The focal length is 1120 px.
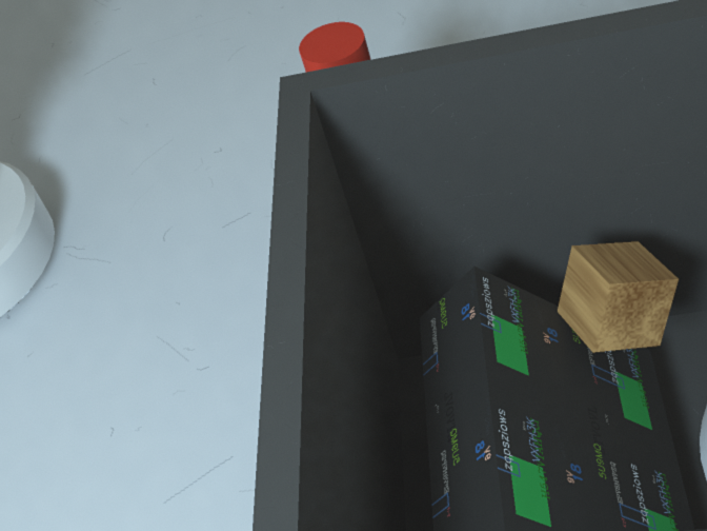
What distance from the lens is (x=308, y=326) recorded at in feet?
1.171

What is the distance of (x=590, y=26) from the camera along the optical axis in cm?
42.0

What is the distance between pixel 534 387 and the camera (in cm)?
42.1

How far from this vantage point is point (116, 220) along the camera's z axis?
67.7 centimetres

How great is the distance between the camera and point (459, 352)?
1.415ft

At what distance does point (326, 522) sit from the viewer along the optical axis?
335 millimetres

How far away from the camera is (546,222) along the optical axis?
0.484 metres

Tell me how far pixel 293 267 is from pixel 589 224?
17.0cm

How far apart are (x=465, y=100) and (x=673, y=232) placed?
12.1 centimetres

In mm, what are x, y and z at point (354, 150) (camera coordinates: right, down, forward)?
(0, -46, 454)

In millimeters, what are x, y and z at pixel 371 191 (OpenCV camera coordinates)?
(8, -31, 470)

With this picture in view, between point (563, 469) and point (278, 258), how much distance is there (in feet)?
0.421

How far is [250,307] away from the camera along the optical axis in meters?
0.602

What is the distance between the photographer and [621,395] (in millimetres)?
452

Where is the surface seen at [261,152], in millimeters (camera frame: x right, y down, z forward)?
(-56, -69, 690)
